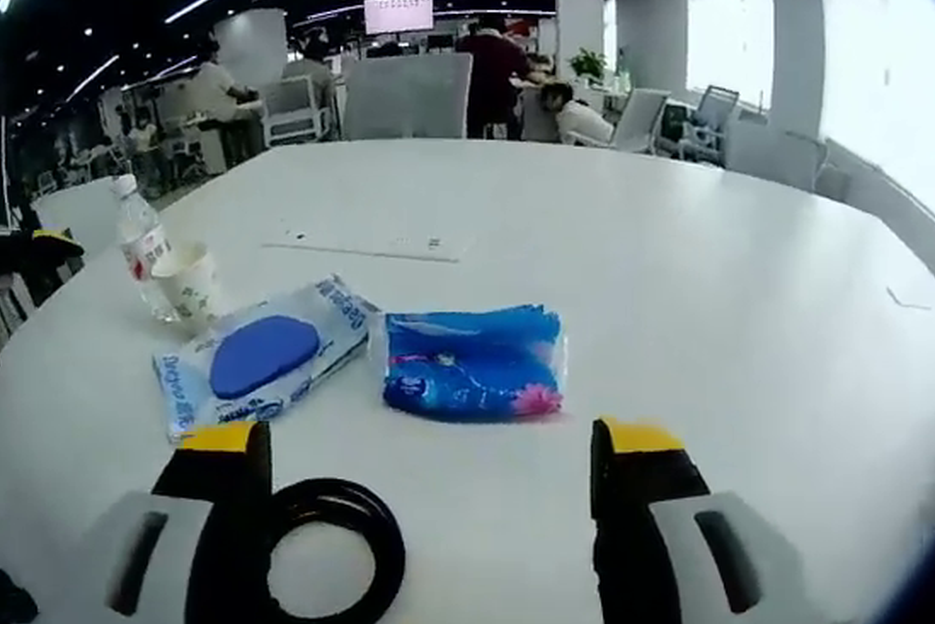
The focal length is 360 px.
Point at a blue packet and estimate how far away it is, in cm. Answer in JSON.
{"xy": [474, 360], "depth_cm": 26.8}
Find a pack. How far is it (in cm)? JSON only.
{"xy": [264, 355], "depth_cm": 30.0}
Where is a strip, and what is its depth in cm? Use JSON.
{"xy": [367, 244], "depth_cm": 48.9}
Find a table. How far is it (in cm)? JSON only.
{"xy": [665, 241], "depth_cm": 45.3}
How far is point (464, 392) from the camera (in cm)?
25.1
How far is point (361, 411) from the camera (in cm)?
26.5
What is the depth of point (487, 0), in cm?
476.0
